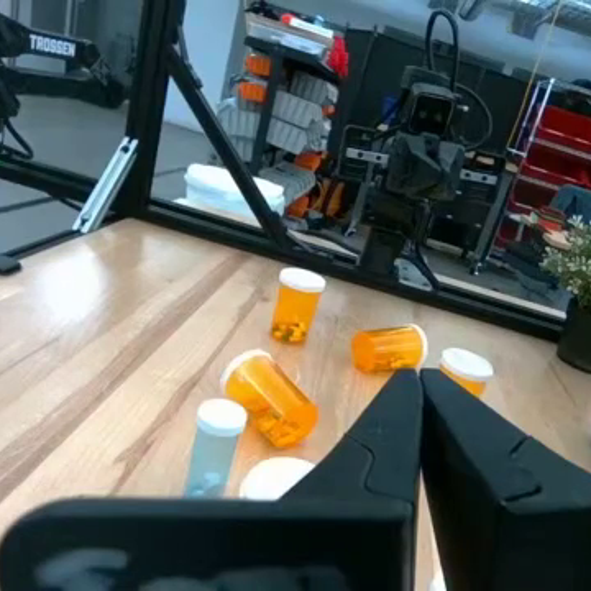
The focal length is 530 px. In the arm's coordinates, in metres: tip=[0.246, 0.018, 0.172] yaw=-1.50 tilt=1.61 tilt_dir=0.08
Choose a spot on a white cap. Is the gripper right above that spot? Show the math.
White cap: pixel (220, 412)
Spot straight below the gripper: below the picture
Error right in the picture: about -0.059 m
Error up in the picture: about 0.158 m
Picture right, in the arm's axes = (cos(yaw), sin(yaw)) = (cos(-1.50), sin(-1.50)) = (0.071, -0.997)
Picture up, in the arm's axes = (-sin(yaw), cos(yaw)) = (0.997, 0.071)
Move = error right * picture right + error up * picture up = -0.059 * (0.071, -0.997) + 0.158 * (0.997, 0.071) = (0.153, 0.070) m
Target = tip + move = (0.246, 0.018) + (0.153, 0.070) = (0.399, 0.088) m
Distance to move = sqrt(0.153^2 + 0.070^2) = 0.168 m
Lined up (within 0.02 m)? 0.168 >= 0.02, so no
